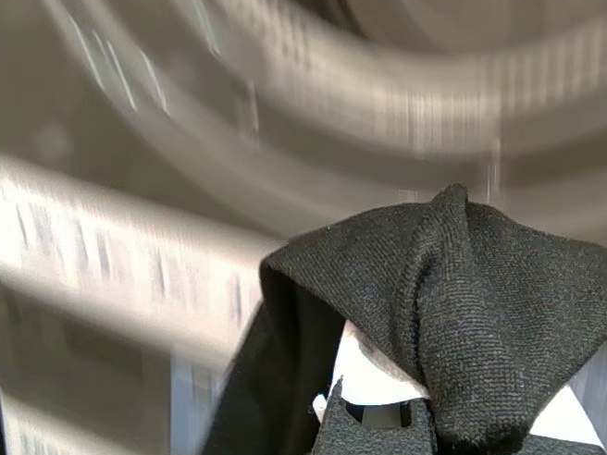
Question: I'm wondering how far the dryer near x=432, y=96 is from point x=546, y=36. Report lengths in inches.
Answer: Approx. 2.8 inches.

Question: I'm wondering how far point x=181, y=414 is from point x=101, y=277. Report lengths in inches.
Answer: Approx. 4.9 inches.

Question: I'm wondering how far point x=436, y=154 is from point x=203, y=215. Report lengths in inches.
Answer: Approx. 6.2 inches.

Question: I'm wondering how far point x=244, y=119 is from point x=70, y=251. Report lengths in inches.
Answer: Approx. 7.0 inches.

